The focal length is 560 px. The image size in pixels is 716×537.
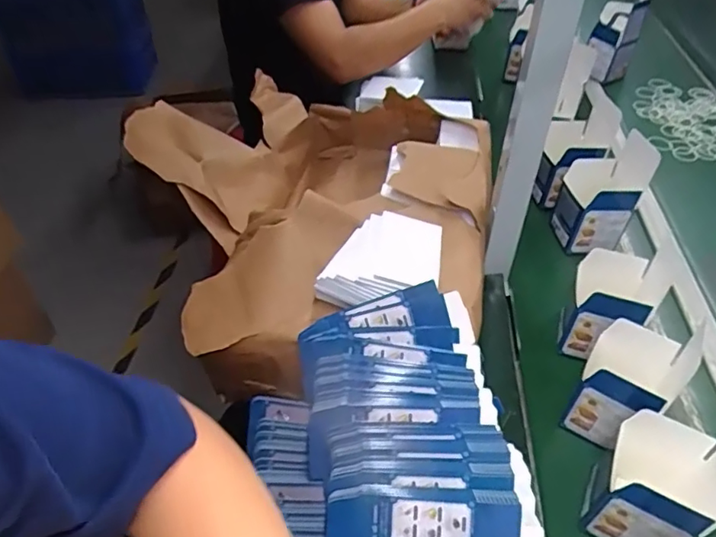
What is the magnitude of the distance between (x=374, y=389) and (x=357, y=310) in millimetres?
88

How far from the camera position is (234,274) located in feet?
2.246

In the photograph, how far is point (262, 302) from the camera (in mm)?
656

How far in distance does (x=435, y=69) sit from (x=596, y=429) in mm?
940

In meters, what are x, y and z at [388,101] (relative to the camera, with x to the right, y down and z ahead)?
(0.050, -0.273, 0.912)

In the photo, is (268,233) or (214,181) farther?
(214,181)

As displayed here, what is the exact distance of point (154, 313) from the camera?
5.338ft

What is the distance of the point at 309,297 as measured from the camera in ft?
2.188

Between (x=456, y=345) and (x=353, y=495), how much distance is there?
18.0 cm

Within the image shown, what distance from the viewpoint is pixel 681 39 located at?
1.392 meters

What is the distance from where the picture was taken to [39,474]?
9.33 inches

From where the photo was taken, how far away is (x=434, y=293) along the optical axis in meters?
0.579

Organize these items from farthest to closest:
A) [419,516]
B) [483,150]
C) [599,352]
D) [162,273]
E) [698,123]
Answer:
[162,273] > [698,123] > [483,150] > [599,352] > [419,516]

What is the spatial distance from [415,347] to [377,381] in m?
0.054

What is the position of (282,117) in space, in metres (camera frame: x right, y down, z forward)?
(-0.127, -0.254, 0.935)

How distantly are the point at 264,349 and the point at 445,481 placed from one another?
0.245 metres

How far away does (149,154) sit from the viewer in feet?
2.652

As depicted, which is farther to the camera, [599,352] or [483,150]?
[483,150]

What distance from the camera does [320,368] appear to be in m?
0.572

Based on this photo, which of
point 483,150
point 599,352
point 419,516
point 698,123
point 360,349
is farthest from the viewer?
point 698,123

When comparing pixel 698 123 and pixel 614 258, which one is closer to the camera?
pixel 614 258

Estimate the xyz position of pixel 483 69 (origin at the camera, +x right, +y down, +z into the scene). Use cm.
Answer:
(28.6, -45.3, 126.6)

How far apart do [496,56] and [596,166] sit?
50.5 cm
